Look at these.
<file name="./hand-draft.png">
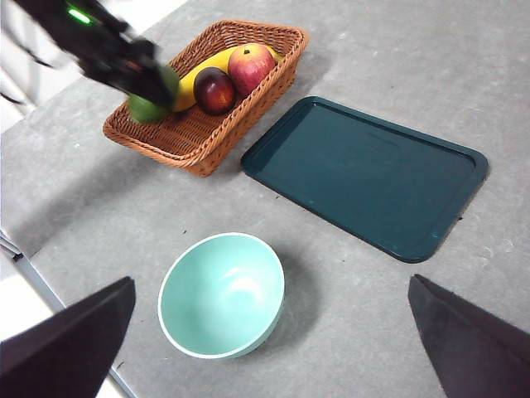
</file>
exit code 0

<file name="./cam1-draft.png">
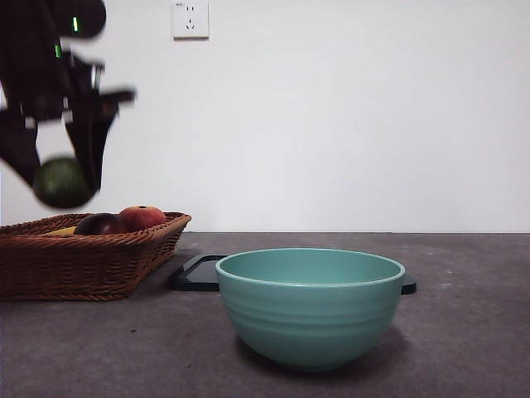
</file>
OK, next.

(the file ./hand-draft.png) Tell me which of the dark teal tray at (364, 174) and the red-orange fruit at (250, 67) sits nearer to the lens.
The dark teal tray.
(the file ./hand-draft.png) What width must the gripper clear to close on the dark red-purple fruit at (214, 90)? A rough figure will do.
56 mm.
